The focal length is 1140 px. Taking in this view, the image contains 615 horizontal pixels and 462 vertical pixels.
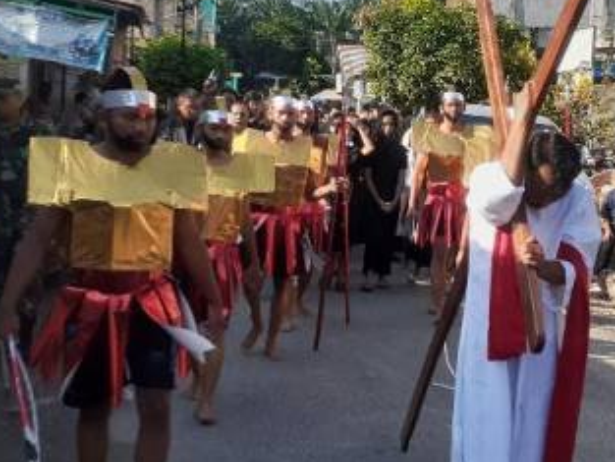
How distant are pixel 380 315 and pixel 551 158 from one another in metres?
5.88

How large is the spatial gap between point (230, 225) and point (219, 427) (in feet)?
3.92

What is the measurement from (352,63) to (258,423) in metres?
29.3

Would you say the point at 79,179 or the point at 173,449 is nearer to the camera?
the point at 79,179

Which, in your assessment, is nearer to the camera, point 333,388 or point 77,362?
point 77,362

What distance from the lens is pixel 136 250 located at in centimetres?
438

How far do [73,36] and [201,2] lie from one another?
162 feet

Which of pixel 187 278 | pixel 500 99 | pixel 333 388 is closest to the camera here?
pixel 500 99

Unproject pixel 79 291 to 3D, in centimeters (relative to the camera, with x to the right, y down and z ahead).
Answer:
(-85, 23, 440)

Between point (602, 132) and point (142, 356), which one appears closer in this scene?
point (142, 356)

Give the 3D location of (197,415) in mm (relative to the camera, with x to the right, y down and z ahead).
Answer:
(-581, 986, 6208)

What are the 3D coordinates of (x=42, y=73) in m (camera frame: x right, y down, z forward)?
(-5.87, -3.51, 25.94)

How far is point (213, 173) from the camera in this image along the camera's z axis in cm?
654

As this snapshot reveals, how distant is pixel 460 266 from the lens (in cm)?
434

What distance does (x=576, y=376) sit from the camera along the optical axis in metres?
3.98

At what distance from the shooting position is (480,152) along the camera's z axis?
7.82 metres

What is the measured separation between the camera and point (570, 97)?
2338cm

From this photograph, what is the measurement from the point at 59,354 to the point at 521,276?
1.77 meters

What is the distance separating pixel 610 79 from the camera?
29260 millimetres

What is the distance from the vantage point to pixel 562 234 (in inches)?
161

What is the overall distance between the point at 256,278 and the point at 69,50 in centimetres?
964

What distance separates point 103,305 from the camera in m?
4.33

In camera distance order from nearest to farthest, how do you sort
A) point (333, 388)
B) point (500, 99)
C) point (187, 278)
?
point (500, 99) < point (187, 278) < point (333, 388)
